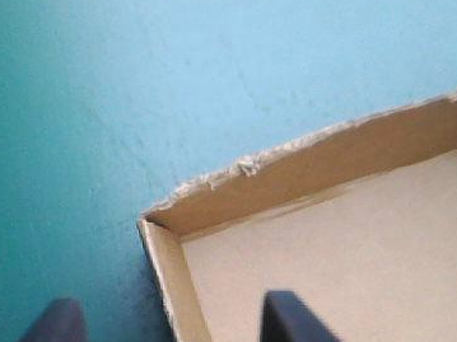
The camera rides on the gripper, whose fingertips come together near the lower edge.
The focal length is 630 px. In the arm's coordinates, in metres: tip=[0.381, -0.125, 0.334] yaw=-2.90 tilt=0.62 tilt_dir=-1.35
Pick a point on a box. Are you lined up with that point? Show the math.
Box: pixel (418, 220)
Spot straight below the gripper: (165, 340)
Gap right in the image ~ 0.149 m
Gap up in the image ~ 0.064 m
Image right, in the arm's axes = (cos(yaw), sin(yaw)) = (cos(-2.90), sin(-2.90)) = (-0.971, -0.239)
Image up, in the arm's axes = (-sin(yaw), cos(yaw)) = (0.239, -0.971)
Move = gap right * image right + gap up * image up = 0.149 * (-0.971, -0.239) + 0.064 * (0.239, -0.971) = (-0.129, -0.098) m
Goal = tip + move = (0.381, -0.125) + (-0.129, -0.098) = (0.252, -0.223) m
Distance to move = sqrt((-0.129)**2 + (-0.098)**2) = 0.162 m
Lined up (within 0.02 m)? 0.162 >= 0.02, so no
